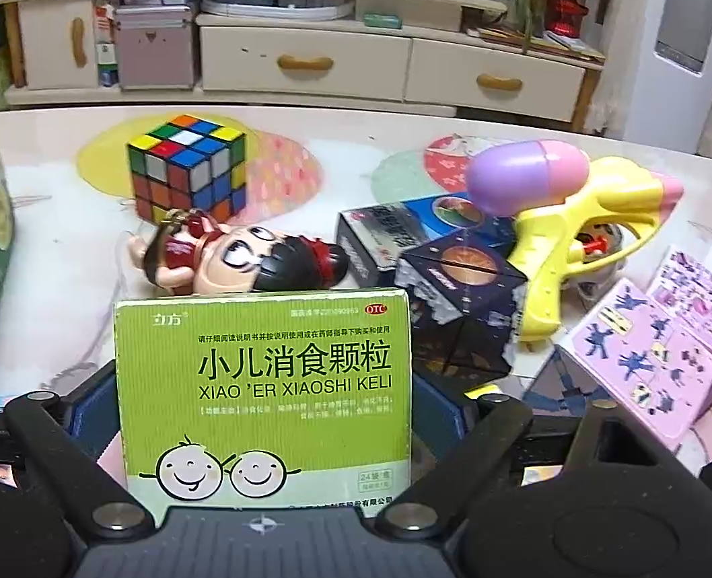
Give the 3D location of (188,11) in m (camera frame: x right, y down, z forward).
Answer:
(-0.373, -0.654, 1.007)

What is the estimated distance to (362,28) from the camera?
109.8 cm

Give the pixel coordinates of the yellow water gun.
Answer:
(579,227)

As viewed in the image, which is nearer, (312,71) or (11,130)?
(11,130)

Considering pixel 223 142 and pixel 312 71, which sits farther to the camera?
pixel 312 71

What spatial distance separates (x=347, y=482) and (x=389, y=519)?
0.06 metres

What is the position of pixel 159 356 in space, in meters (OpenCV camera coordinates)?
(-0.045, 0.016, 0.109)

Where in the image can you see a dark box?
(404, 227)

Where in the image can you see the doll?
(243, 256)

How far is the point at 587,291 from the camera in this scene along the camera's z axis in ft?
0.86

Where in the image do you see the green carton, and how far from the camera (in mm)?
(265, 389), 114 mm

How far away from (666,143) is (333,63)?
1.00 meters

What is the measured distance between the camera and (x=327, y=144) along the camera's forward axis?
35.2 centimetres

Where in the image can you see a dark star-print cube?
(461,294)

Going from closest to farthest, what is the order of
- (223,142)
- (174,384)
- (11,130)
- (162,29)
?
(174,384) < (223,142) < (11,130) < (162,29)

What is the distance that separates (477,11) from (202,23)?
713 mm

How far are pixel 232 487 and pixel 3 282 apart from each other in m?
0.18

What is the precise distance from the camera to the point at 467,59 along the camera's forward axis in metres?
1.16

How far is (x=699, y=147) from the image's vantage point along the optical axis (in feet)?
4.01

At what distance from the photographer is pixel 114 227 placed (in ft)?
0.83

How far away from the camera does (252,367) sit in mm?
113

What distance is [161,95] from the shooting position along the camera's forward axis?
44.97 inches
